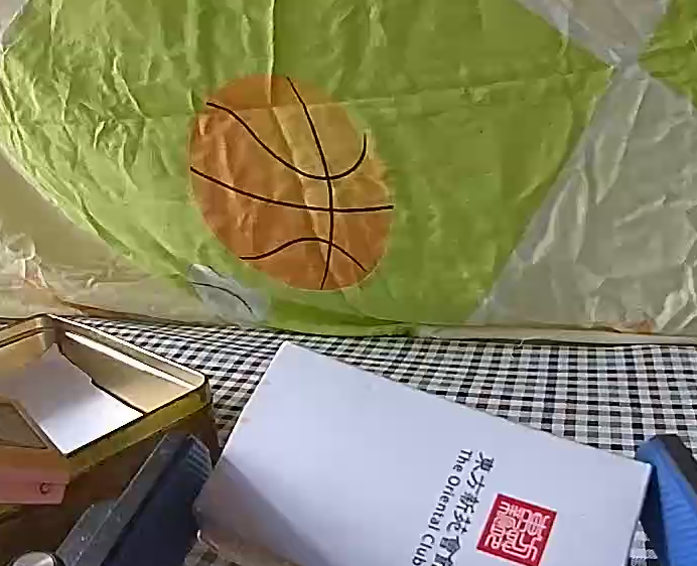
Input: From the camera, how far is the white box at pixel 421,502?
Output: 100 millimeters.
Input: What depth does the camera see the spot at 51,485 at?
Output: 164 millimeters.
Input: depth of the spot at 292,338
Output: 503 millimeters.
Input: Give the 3D distance separating the spot at 51,485 and the white box at pixel 421,502.
Output: 123 millimeters.
